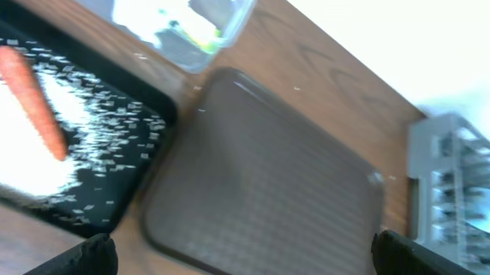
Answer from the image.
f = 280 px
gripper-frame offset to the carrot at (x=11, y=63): Left by 23.9 cm, up by 2.6 cm and forward by 22.3 cm
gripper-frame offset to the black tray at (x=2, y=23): Left by 27.6 cm, up by 6.2 cm and forward by 27.5 cm
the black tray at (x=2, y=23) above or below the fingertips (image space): Above
